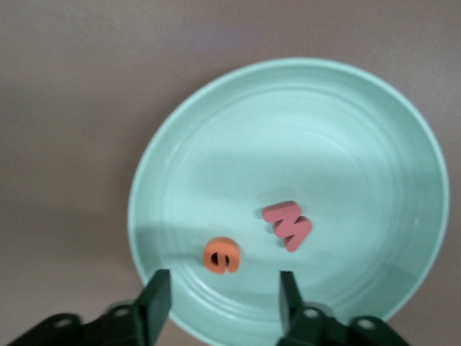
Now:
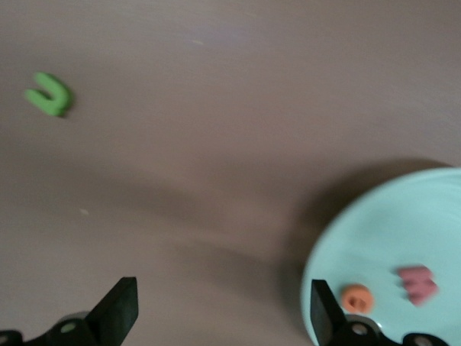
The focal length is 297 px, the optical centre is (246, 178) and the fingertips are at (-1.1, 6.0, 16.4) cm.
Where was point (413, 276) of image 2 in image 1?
[282, 216]
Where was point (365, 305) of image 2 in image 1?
[232, 261]
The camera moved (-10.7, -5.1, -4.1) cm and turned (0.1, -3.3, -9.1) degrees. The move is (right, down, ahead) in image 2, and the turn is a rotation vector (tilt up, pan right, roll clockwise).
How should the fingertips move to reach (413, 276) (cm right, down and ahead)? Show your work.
Match in image 1: (282, 216)
Lens distortion: small
Corrected for the turn = (282, 216) rotated by (-0.1, 3.3, 9.1) degrees = (293, 223)
Parallax in x = 293 - 413 = -120 px
Pixels from centre = 293 - 246 = 47 px
Depth = (focal length * move right - pixels from centre * move ahead) / parallax = (297 * (-10.7) - 47 * (-4.1)) / (-120) = (-3177.9 - (-192.7)) / (-120) = -2985.2 / (-120) = 24.9 cm
Right of the camera ~ 14.2 cm
Down from the camera ~ 8.4 cm
Offset = (right, down, depth) - fingertips = (14.2, 8.4, 24.9) - (-1.1, 6.0, 16.4) = (15.3, 2.4, 8.5) cm
Would closing now pinch that exact spot? no
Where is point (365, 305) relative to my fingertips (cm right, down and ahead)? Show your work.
Match in image 1: (232, 261)
Lens distortion: small
Corrected for the turn = (232, 261) rotated by (-0.1, 3.3, 9.1) degrees = (236, 259)
Parallax in x = 236 - 365 = -129 px
Pixels from centre = 236 - 246 = -10 px
Depth = (focal length * move right - pixels from centre * move ahead) / parallax = (297 * (-10.7) - (-10) * (-4.1)) / (-129) = (-3177.9 - 41) / (-129) = -3218.9 / (-129) = 25.0 cm
Right of the camera ~ 10.2 cm
Down from the camera ~ 10.9 cm
Offset = (right, down, depth) - fingertips = (10.2, 10.9, 25.0) - (-1.1, 6.0, 16.4) = (11.3, 4.9, 8.6) cm
Would closing now pinch that exact spot? no
